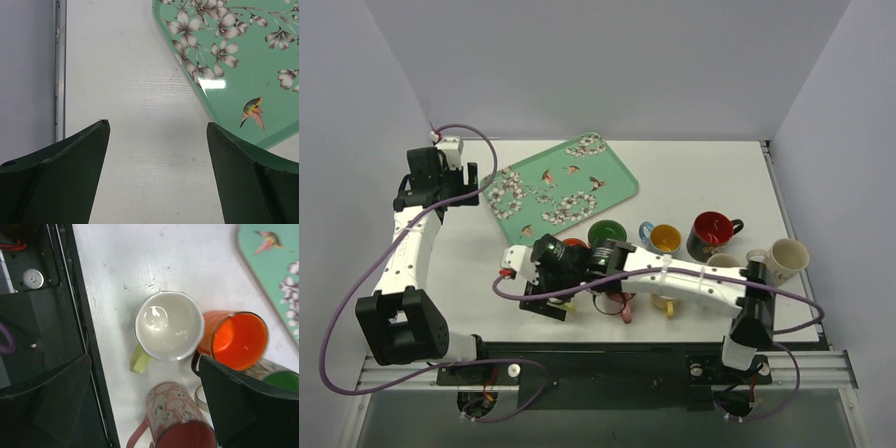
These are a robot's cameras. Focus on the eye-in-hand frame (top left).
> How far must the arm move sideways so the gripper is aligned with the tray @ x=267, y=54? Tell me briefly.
Measured left/right from the fingertips, the tray @ x=267, y=54 sits 17.0 cm to the right.
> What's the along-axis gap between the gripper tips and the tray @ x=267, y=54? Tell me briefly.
Measured along the approach axis, the fingertips are short of the tray @ x=267, y=54 by 18.6 cm.
